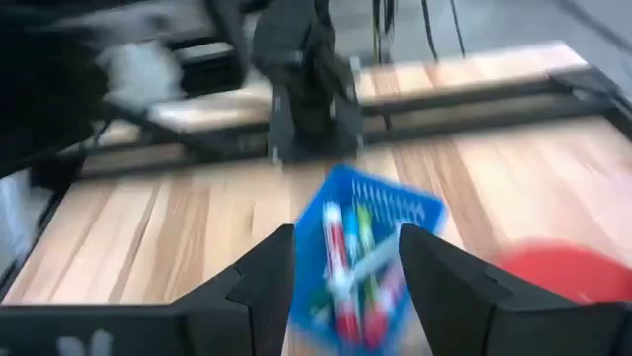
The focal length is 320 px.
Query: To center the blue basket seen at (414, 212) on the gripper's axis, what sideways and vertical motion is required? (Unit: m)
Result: right: 0.079; down: 0.078
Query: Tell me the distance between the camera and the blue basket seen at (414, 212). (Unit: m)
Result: 0.299
